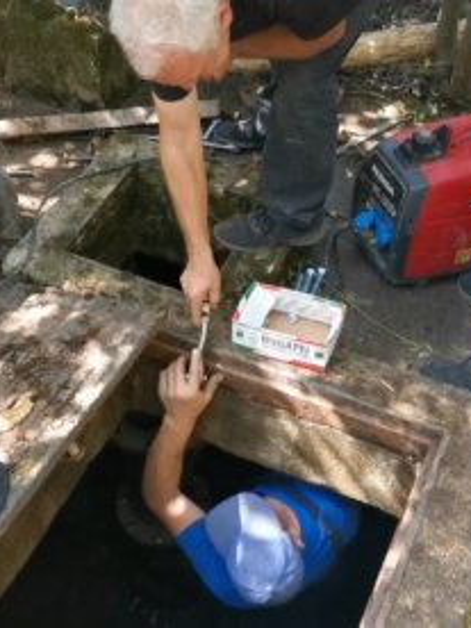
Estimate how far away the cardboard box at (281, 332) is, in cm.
283.6
